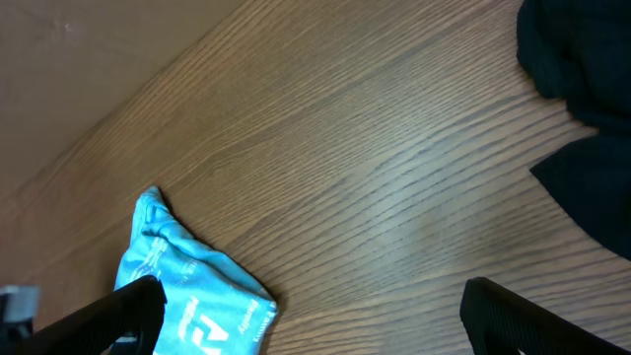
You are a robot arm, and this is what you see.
How far in the gripper's pointing direction does the cloth at (x=220, y=309) lie beyond the fingertips? (Unit: centimeters) Reply in plain English. -> The fingertips would draw even with the cloth at (x=220, y=309) after a forward move of 20 centimetres.
For the cloth at (x=220, y=309), what's the left/right correction for the gripper? (Unit: centimeters) Reply in plain English. -> The horizontal offset in the image from the tool tip to the cloth at (x=220, y=309) is 11 centimetres left.
Which vertical way does the arm shift, in its camera's picture, to aim straight at the cloth at (x=220, y=309)? Reply in plain English. -> In the camera picture, the vertical way to aim at the cloth at (x=220, y=309) is down.
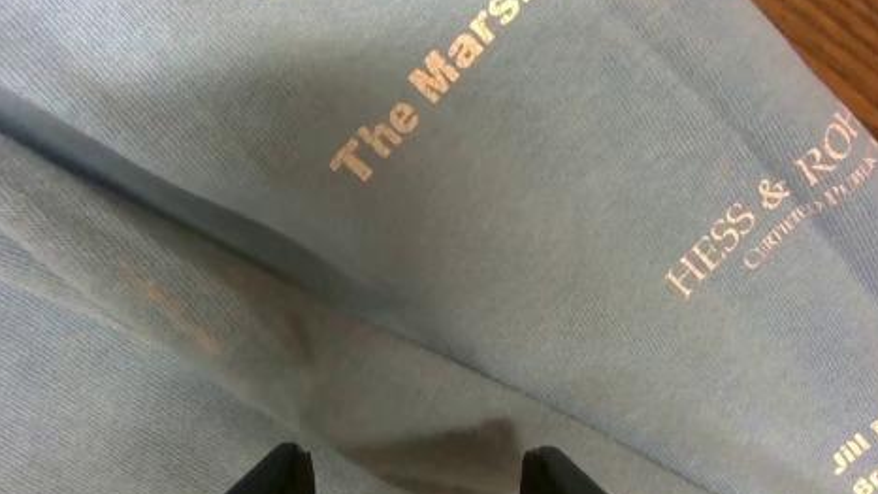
How far in the gripper's pointing direction does the grey garment at (x=104, y=240) lie beyond the fingertips? (Unit: centimeters) Reply in plain English. -> The fingertips would draw even with the grey garment at (x=104, y=240) after a forward move of 2 centimetres.
For the grey garment at (x=104, y=240), what's the left/right correction for the gripper? (Unit: centimeters) Reply in plain English. -> The horizontal offset in the image from the tool tip to the grey garment at (x=104, y=240) is 5 centimetres left.
Which vertical way does the arm shift, in its camera's picture, to aim straight at the grey garment at (x=104, y=240)? Reply in plain English. -> In the camera picture, the vertical way to aim at the grey garment at (x=104, y=240) is up.
